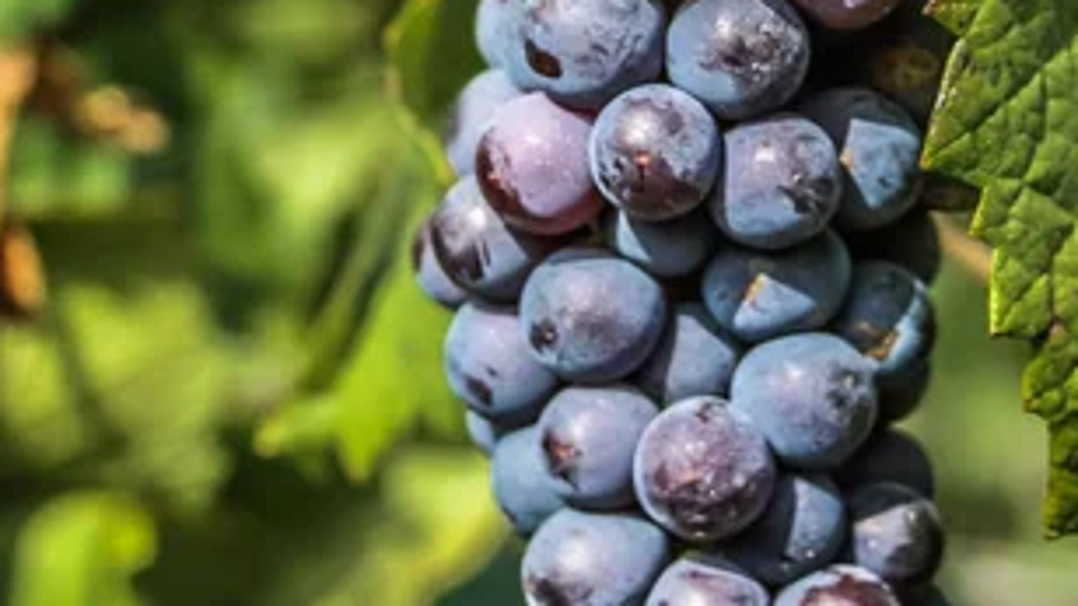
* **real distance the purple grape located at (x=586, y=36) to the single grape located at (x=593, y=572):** 4.9 cm.
